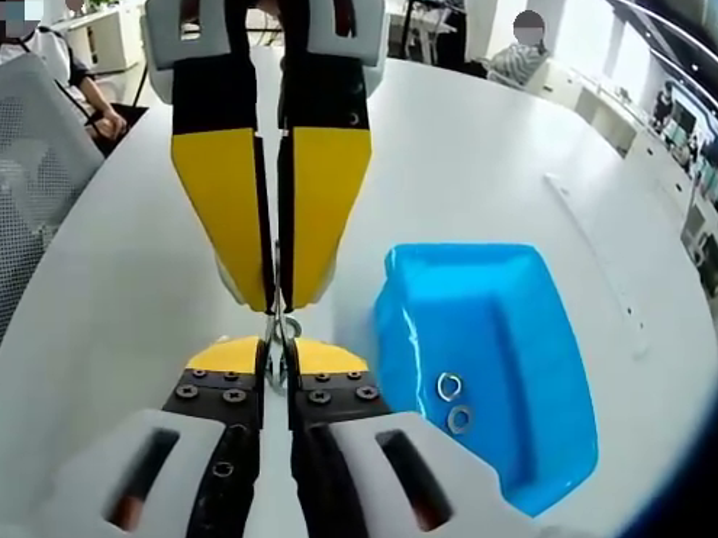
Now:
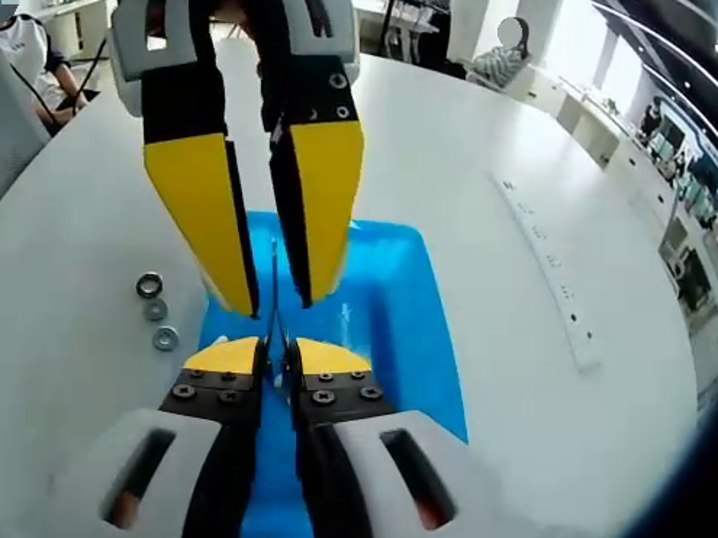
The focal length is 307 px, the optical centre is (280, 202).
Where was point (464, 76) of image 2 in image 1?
[486, 75]
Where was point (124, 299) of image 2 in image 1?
hidden
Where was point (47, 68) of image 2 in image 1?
[71, 82]
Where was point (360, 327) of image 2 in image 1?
[486, 335]
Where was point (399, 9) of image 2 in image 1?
[419, 11]
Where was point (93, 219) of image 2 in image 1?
[188, 249]
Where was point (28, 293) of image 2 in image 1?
[120, 345]
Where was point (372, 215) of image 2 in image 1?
[469, 227]
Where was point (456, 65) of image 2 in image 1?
[475, 65]
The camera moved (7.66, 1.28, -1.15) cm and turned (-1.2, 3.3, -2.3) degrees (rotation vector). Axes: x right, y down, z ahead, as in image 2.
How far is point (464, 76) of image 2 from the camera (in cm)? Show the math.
In image 1: (486, 75)
Lens distortion: too large to triangulate
Depth by eye ≈ 169.5 cm
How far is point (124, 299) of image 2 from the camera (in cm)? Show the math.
In image 1: hidden, so can't triangulate
Depth by eye ≈ 17.9 cm
